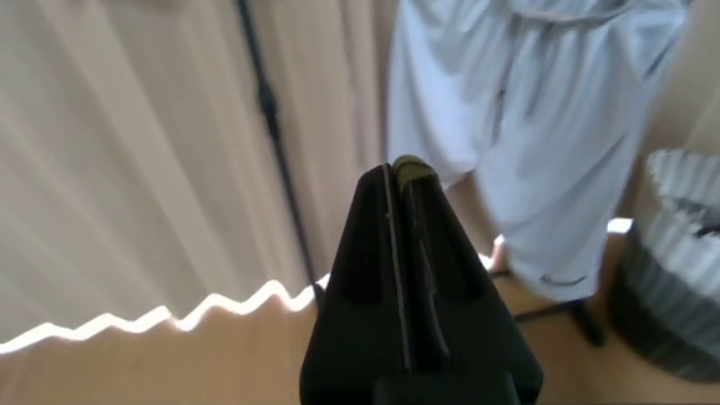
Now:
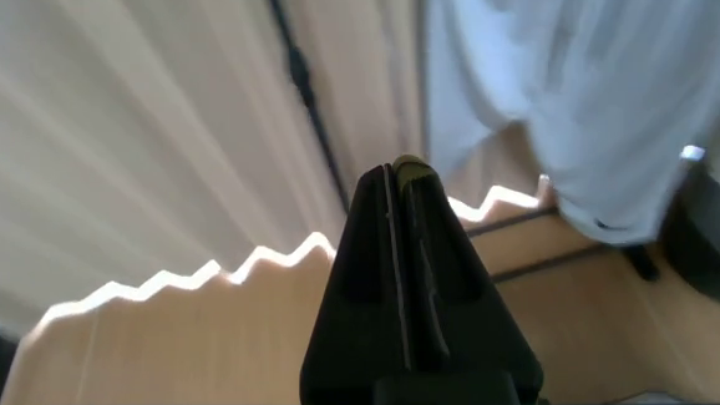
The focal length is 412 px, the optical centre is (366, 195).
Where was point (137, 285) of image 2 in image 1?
[74, 328]
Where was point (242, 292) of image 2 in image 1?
[191, 340]
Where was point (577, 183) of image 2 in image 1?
[523, 238]
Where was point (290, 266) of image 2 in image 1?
[244, 315]
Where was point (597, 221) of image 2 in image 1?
[544, 276]
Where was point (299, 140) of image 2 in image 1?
[265, 180]
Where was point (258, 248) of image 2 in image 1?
[212, 295]
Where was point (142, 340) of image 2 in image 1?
[69, 388]
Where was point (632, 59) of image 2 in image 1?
[561, 120]
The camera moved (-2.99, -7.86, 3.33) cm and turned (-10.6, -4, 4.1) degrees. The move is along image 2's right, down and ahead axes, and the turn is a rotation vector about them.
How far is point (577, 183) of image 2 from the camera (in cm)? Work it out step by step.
Match in image 1: (523, 238)
Lens distortion: small
With the camera's turn undone = (523, 238) rotated by (10.6, 4, -4.1) degrees = (557, 149)
Disparity in y = 149 − 183 = -34 px
Pixels from centre = 149 − 195 = -46 px
Depth = (focal length × move down − pixels from centre × move ahead) ÷ disparity = (412 × (-7.86) − (-46) × 3.33) ÷ (-34) = (-3238.32 − (-153.18)) ÷ (-34) = -3085.14 ÷ (-34) = 90.7 cm
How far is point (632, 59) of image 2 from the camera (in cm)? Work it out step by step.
Match in image 1: (561, 120)
Lens distortion: small
With the camera's turn undone = (561, 120) rotated by (10.6, 4, -4.1) degrees = (601, 16)
Disparity in y = 16 − 59 = -43 px
Pixels from centre = 16 − 195 = -179 px
Depth = (focal length × move down − pixels from centre × move ahead) ÷ disparity = (412 × (-7.86) − (-179) × 3.33) ÷ (-43) = (-3238.32 − (-596.07)) ÷ (-43) = -2642.25 ÷ (-43) = 61.4 cm
